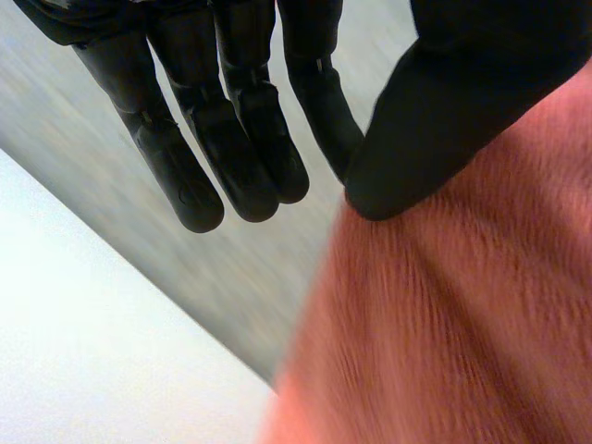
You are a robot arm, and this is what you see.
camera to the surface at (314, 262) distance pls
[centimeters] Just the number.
55.0
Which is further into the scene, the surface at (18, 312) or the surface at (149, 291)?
surface at (149, 291)
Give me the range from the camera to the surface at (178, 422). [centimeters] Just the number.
42.7
